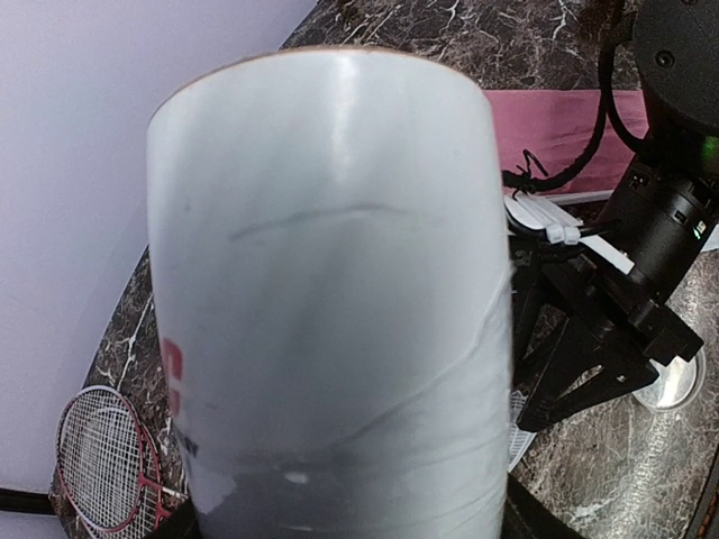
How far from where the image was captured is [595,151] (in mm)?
284

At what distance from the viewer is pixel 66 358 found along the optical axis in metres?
0.489

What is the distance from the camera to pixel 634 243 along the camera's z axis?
14.2cm

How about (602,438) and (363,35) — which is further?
(363,35)

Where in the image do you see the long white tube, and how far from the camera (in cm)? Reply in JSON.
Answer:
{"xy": [337, 281], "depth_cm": 4.9}

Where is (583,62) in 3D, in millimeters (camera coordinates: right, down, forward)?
(263, -235, 334)

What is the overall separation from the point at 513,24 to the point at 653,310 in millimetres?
457

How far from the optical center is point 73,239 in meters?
0.468

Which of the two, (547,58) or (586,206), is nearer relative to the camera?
(586,206)

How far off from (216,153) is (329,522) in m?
0.057

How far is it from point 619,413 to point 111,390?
0.549m

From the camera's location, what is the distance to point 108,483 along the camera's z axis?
0.378m

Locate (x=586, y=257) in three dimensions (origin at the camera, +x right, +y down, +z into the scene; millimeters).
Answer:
(110, -6, 155)

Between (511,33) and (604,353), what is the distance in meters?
0.438

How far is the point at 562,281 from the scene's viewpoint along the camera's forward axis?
163 millimetres

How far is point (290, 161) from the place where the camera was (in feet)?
0.158

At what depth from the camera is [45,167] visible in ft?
1.331

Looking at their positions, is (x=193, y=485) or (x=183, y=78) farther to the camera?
(x=183, y=78)
